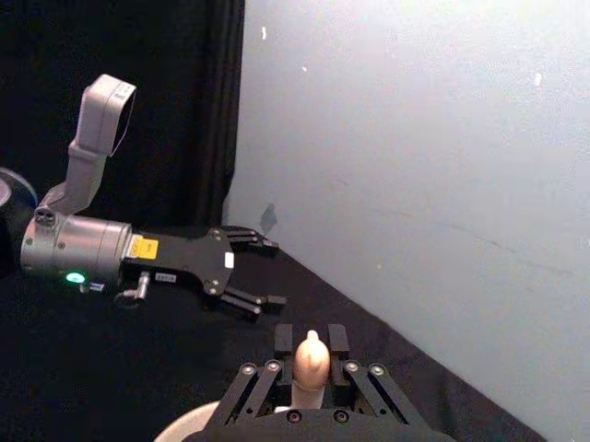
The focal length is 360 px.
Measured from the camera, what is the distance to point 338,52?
0.62 m

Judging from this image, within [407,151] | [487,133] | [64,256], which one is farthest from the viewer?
[407,151]

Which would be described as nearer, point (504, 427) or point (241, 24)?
point (504, 427)

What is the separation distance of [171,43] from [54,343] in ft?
2.32

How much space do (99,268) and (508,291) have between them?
423mm

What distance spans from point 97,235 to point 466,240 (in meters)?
0.41

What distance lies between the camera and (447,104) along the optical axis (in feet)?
1.51

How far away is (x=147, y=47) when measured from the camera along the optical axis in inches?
32.23

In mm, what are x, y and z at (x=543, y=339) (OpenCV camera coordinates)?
(266, 126, 382)

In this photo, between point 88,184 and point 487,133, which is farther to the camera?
point 487,133

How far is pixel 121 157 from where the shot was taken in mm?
857

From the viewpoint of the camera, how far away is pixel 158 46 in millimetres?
827

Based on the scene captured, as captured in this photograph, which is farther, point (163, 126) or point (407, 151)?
point (163, 126)

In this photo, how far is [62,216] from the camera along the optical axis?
287 mm

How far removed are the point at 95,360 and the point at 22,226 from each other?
172 mm

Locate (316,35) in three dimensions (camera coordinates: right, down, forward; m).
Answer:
(0.043, -0.342, 0.663)

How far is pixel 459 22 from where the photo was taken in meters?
0.44

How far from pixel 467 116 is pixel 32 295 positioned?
23.94 inches

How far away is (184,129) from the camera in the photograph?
2.975 ft

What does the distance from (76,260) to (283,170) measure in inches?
20.41

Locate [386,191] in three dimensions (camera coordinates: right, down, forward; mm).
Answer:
(141, -45, 546)

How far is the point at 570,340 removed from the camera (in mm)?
363

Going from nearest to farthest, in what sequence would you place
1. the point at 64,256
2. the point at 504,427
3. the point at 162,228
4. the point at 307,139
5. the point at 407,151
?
the point at 64,256, the point at 504,427, the point at 407,151, the point at 307,139, the point at 162,228
